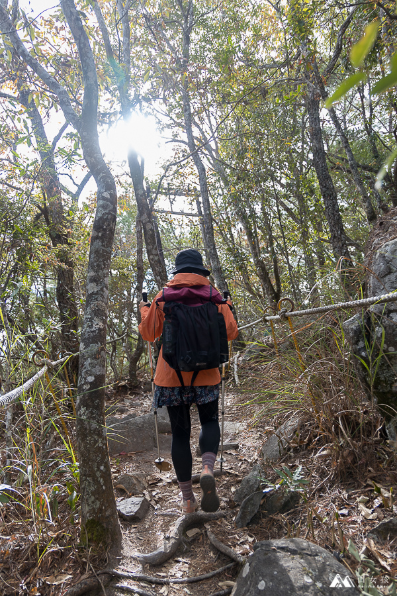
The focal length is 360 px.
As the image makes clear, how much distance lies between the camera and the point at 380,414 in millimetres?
2451

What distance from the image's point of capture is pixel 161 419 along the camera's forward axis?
509 cm

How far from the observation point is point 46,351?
10.7 feet

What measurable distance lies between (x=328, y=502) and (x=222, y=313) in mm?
1548

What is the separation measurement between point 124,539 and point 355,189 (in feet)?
40.7

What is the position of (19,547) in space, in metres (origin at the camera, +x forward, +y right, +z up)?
(2.22, -1.12, -1.55)

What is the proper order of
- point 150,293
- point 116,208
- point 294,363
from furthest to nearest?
point 150,293 → point 294,363 → point 116,208

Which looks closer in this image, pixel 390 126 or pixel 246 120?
pixel 246 120

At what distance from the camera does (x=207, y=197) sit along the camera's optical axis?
8117 millimetres

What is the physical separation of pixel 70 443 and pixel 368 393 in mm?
2343

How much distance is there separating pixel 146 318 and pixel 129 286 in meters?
6.80

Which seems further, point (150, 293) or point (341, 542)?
point (150, 293)

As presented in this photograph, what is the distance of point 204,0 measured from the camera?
9602mm

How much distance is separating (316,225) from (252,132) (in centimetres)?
301

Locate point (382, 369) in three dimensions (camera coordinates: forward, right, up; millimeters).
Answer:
(2461, 1272, -491)

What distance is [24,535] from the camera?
7.42 feet

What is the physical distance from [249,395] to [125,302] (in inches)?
238

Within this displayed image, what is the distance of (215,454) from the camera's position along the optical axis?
9.62 feet

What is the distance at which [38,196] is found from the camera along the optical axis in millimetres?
5828

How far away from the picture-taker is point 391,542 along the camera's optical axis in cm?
179

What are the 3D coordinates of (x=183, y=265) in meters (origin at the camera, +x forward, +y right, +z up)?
(3.20, -0.13, 0.29)

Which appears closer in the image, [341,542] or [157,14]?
[341,542]

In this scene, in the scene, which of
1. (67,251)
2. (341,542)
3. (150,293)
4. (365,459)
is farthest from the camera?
(150,293)
